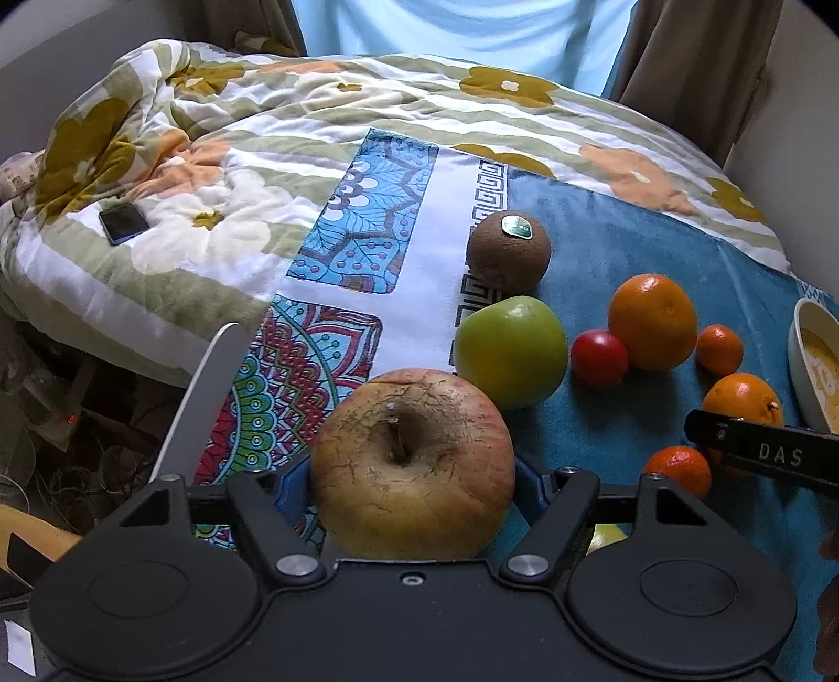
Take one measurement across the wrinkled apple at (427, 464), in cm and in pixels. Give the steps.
True span ≈ 6.2 cm
Endpoints: (311, 463), (514, 466)
Span in the image = √((514 − 311)² + (466 − 463)²) = 203 px
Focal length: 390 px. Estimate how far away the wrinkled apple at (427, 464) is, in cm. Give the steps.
Depth = focal length × true span / span in the image = 390 × 6.2 / 203 = 11.9 cm
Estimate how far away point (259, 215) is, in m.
0.54
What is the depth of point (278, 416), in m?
0.18
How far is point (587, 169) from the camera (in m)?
0.68
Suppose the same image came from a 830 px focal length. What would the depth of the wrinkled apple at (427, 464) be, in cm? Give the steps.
Depth = focal length × true span / span in the image = 830 × 6.2 / 203 = 25.3 cm
